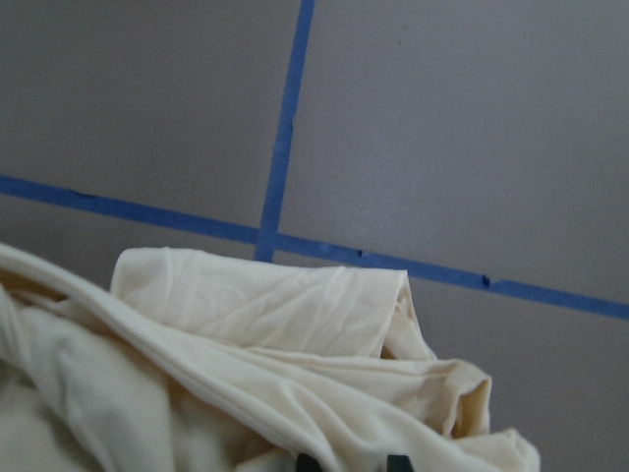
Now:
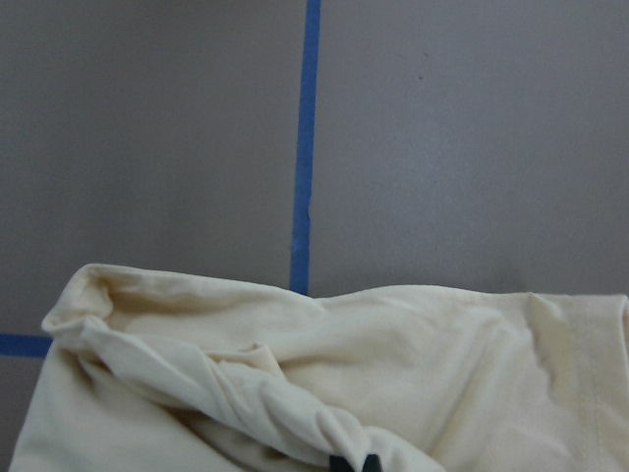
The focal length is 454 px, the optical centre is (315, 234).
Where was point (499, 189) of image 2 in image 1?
[458, 136]
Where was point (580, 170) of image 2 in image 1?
[524, 135]
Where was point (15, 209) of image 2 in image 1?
[15, 72]
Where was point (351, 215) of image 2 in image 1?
[329, 133]
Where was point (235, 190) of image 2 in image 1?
[227, 95]
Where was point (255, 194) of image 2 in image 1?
[245, 101]
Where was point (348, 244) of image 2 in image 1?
[324, 154]
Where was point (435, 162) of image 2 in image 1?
[406, 107]
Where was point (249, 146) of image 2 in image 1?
[244, 63]
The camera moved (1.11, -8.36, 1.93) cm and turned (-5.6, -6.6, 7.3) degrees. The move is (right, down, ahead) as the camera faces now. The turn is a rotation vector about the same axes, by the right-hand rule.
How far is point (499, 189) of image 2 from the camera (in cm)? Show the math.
In image 1: (458, 136)
Lens distortion: small
With the camera's turn undone = (458, 136) rotated by (5.6, 6.6, -7.3) degrees = (505, 61)
Parallax in y = 61 - 189 = -128 px
Pixels from centre = 61 - 234 = -173 px
Depth = (focal length × move down - pixels from centre × move ahead) / parallax = (454 × (-8.36) - (-173) × 1.93) / (-128) = (-3795.44 - (-333.89)) / (-128) = -3461.55 / (-128) = 27.0 cm
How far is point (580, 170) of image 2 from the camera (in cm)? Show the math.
In image 1: (524, 135)
Lens distortion: small
With the camera's turn undone = (524, 135) rotated by (5.6, 6.6, -7.3) degrees = (580, 47)
Parallax in y = 47 - 170 = -123 px
Pixels from centre = 47 - 234 = -187 px
Depth = (focal length × move down - pixels from centre × move ahead) / parallax = (454 × (-8.36) - (-187) × 1.93) / (-123) = (-3795.44 - (-360.91)) / (-123) = -3434.53 / (-123) = 27.9 cm
